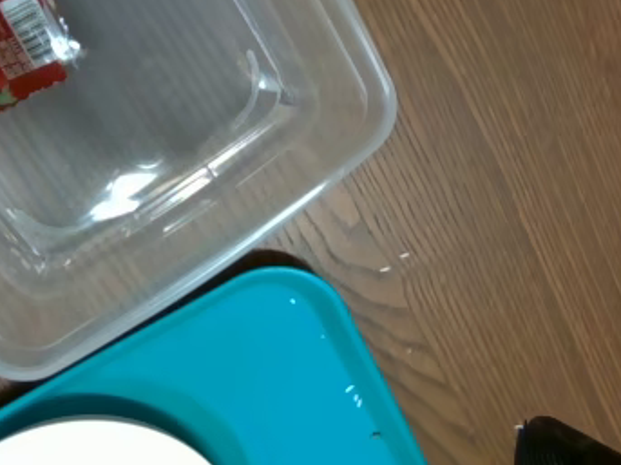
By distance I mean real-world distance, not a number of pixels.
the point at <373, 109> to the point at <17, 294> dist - 8.6 inches
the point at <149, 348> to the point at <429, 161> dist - 7.7 inches
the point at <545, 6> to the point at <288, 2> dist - 6.1 inches
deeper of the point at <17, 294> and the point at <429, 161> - the point at <429, 161>
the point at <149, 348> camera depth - 12.9 inches
